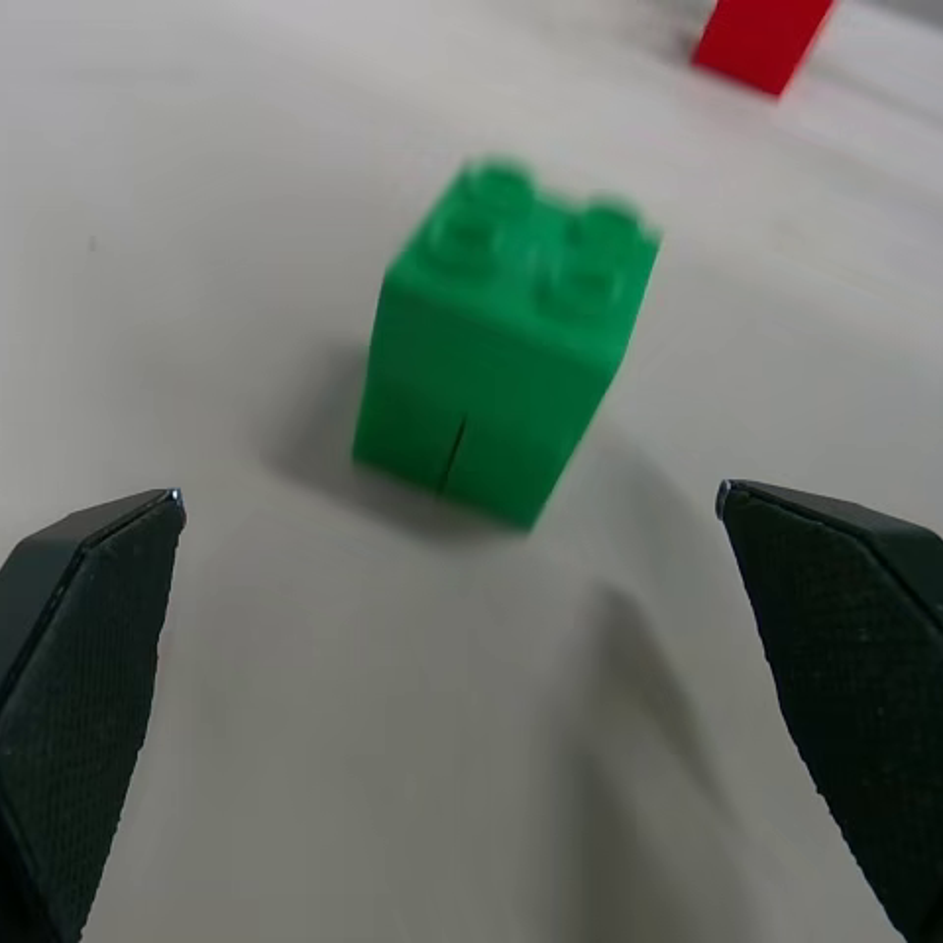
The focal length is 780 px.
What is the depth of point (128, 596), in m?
0.079
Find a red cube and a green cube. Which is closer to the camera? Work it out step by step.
Red cube: at (753, 40), depth ≈ 23.8 cm
Green cube: at (509, 303), depth ≈ 9.5 cm
Depths: 9.5 < 23.8
Closer: green cube
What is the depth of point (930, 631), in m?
0.063
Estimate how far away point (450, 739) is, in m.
0.094
